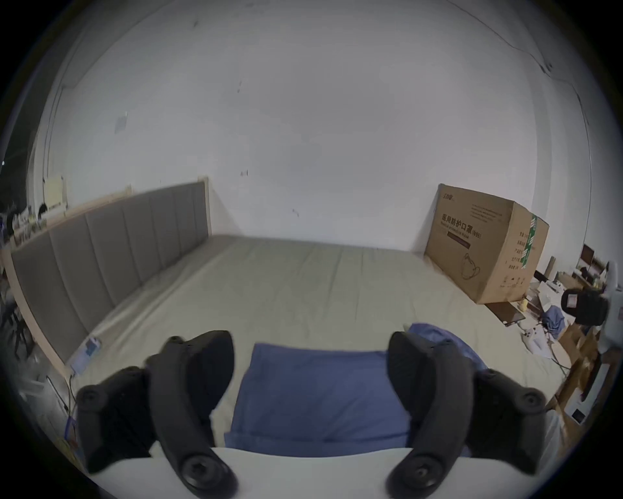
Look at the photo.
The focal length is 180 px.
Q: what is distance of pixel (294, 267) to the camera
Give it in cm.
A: 82.0 centimeters
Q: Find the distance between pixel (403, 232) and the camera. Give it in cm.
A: 113.3 centimeters
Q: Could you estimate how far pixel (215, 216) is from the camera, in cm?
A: 112.8 centimeters
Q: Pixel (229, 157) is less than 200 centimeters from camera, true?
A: yep
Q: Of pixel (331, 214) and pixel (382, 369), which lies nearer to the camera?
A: pixel (382, 369)
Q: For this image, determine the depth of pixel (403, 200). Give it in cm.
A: 105.2 centimeters
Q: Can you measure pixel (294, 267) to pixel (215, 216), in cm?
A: 71.6 centimeters
